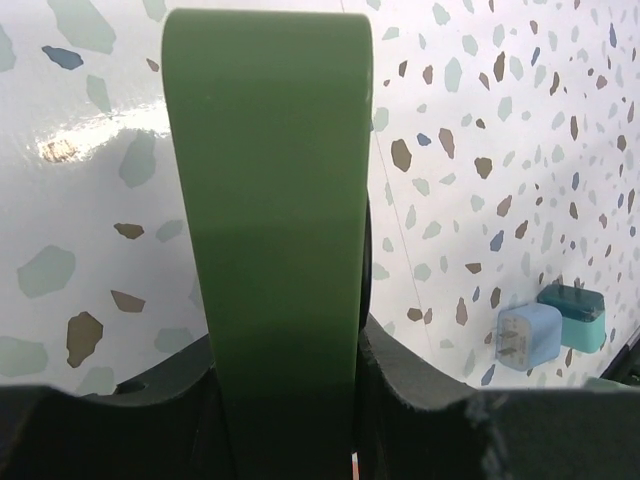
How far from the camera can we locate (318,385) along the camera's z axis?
87 millimetres

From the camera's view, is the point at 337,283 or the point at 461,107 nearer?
the point at 337,283

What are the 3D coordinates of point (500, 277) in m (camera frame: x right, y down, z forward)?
(0.130, 0.026, 0.290)

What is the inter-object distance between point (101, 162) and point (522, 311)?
0.282 metres

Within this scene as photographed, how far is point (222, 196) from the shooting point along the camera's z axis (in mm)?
64

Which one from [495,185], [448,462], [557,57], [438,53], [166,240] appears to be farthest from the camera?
[557,57]

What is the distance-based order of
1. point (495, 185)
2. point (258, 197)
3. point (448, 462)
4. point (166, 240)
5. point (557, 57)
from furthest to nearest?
1. point (557, 57)
2. point (495, 185)
3. point (166, 240)
4. point (258, 197)
5. point (448, 462)

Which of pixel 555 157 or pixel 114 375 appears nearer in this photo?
pixel 114 375

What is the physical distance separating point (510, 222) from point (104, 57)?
0.269 m

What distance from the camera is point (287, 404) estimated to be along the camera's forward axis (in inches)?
3.48

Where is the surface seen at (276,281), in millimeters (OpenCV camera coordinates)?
(-9, 7, 74)

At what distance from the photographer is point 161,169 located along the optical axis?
0.504 feet

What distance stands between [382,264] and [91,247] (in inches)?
5.67

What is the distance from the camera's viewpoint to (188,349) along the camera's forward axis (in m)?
0.095

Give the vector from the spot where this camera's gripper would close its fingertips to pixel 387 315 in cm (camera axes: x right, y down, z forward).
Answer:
(4.4, 1.8, 8.2)

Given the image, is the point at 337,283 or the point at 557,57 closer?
the point at 337,283

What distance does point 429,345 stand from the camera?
0.832 feet

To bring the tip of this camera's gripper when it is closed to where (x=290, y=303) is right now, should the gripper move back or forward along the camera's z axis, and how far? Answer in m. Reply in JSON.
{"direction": "back", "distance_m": 0.072}

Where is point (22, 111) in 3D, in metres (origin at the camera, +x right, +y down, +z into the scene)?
(-0.101, -0.044, 0.128)

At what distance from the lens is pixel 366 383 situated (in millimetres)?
82

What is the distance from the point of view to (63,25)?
0.132 m

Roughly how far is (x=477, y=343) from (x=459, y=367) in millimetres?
23

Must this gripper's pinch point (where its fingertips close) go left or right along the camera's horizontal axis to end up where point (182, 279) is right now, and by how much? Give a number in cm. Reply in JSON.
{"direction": "left", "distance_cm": 5.2}

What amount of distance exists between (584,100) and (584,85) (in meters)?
0.012

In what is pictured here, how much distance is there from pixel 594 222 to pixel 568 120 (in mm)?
108

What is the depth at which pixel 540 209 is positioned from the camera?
0.311 m

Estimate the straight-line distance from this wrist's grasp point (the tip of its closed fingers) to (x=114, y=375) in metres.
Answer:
0.080
